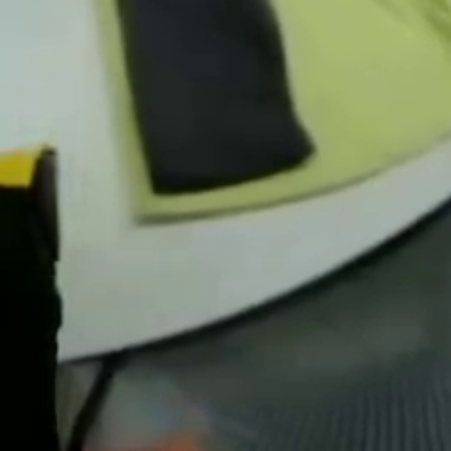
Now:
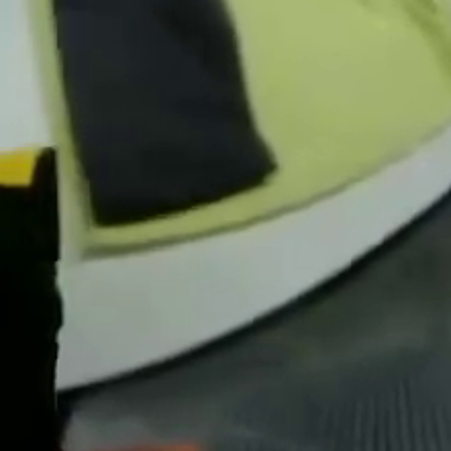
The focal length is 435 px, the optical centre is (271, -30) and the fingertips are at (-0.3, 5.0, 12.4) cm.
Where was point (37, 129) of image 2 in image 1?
[95, 109]
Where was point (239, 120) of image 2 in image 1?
[281, 109]
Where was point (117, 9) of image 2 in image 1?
[173, 4]
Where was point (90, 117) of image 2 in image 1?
[149, 98]
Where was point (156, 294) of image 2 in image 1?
[201, 262]
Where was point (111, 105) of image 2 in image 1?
[169, 88]
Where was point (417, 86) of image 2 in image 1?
[439, 93]
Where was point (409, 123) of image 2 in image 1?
[432, 124]
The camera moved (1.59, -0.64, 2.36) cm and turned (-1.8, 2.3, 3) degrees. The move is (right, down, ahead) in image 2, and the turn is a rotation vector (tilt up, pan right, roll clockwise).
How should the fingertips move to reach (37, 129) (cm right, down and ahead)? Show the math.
In image 1: (95, 109)
Lens distortion: too large to triangulate
Estimated depth ~ 15.4 cm
Right of the camera ~ -9.8 cm
Down from the camera ~ 6.7 cm
Offset = (right, down, depth) - fingertips = (-9.8, 6.7, 15.4) - (-0.3, 5.0, 12.4) = (-9.5, 1.7, 3.0) cm
Between the fingers? no
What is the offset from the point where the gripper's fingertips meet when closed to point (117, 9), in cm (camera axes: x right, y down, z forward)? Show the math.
In image 1: (173, 4)
Lens distortion: too large to triangulate
Estimated depth ~ 20.6 cm
Right of the camera ~ -7.6 cm
Down from the camera ~ 1.9 cm
Offset = (right, down, depth) - fingertips = (-7.6, 1.9, 20.6) - (-0.3, 5.0, 12.4) = (-7.3, -3.1, 8.2) cm
Between the fingers? no
